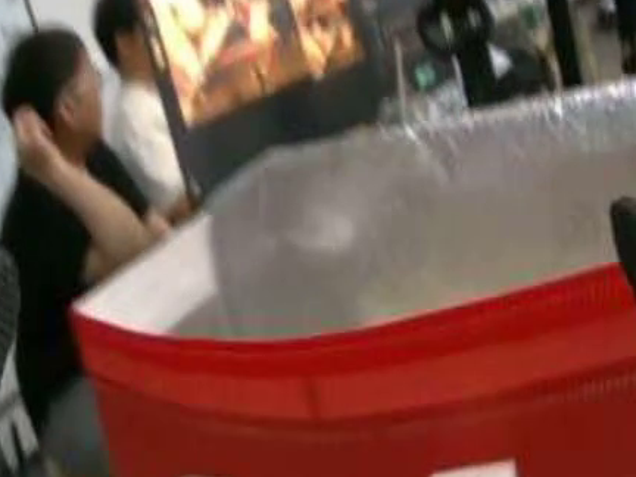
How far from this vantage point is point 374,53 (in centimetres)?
158.6

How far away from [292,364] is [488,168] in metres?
0.246

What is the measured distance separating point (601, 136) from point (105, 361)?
271mm

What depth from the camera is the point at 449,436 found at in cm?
19.7

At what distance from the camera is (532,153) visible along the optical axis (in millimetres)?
409

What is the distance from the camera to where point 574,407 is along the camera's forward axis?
191mm

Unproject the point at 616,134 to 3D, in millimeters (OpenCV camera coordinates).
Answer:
(155, -41, 389)

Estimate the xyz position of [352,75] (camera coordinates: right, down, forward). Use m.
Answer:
(0.073, -0.266, 1.560)

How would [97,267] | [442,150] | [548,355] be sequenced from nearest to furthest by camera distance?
[548,355] < [442,150] < [97,267]

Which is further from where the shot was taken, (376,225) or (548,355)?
(376,225)

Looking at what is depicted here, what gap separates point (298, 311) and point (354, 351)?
283 millimetres

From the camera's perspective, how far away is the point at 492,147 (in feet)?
1.372

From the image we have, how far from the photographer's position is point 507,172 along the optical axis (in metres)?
0.418

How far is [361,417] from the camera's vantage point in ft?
0.667

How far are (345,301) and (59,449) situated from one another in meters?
1.440

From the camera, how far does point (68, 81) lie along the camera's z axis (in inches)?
64.27

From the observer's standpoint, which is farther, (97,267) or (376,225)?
(97,267)

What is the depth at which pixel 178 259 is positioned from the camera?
38.9 cm

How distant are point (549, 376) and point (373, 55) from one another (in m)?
1.435

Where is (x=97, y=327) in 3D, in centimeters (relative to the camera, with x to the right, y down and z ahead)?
(-8.9, 2.7, 28.2)

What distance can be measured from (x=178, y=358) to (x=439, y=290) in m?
0.249

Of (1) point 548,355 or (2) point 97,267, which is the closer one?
(1) point 548,355

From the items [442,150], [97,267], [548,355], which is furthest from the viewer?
[97,267]
